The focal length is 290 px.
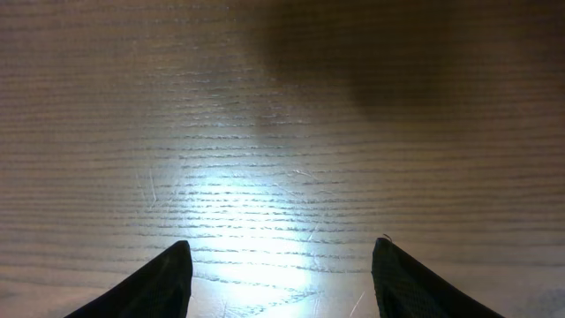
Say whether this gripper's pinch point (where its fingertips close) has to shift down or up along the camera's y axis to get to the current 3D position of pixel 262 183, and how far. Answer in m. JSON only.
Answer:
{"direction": "up", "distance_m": 0.021}

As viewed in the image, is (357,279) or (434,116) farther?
(357,279)

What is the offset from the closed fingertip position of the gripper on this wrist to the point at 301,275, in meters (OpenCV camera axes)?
(0.013, 0.036, 0.078)

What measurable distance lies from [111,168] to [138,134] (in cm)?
2.6

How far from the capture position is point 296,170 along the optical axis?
154mm

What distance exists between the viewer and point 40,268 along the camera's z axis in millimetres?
176

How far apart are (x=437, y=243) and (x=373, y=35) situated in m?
0.121

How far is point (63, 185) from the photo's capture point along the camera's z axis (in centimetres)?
16.0

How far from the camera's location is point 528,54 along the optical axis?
0.136 metres

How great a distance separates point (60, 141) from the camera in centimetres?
15.3

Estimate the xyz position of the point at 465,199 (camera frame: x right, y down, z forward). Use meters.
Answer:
(0.102, 0.023, 0.157)

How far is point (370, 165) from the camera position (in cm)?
15.3

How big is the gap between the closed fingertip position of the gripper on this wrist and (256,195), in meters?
0.067

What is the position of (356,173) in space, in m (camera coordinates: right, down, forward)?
(0.041, 0.008, 0.154)

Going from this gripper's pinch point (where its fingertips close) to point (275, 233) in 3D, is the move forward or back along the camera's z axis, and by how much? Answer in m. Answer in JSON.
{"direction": "forward", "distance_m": 0.070}

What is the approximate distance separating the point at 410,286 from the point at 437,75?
0.110 meters

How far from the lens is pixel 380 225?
162 mm

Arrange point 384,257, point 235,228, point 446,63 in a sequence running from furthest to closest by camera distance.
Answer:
point 235,228 → point 446,63 → point 384,257

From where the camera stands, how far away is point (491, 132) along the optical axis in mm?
146

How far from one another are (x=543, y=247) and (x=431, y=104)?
0.111 meters

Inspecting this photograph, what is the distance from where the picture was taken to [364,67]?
0.139 meters

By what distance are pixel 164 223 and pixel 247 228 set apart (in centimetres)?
4.8

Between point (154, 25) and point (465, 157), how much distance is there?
0.561ft

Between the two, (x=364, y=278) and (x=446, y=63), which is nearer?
(x=446, y=63)

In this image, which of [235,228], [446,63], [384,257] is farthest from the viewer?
[235,228]

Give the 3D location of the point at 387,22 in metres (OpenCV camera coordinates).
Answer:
(0.050, -0.063, 0.134)

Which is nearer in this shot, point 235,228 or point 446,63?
point 446,63
